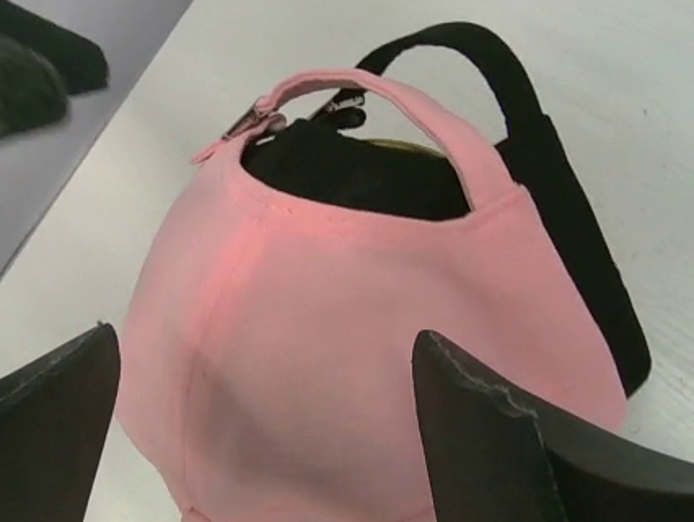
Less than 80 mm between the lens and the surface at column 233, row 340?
nope
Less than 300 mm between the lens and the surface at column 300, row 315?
yep
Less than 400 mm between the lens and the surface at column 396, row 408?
yep
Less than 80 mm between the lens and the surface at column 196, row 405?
nope
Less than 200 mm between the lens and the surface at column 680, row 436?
nope
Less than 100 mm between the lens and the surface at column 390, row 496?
nope
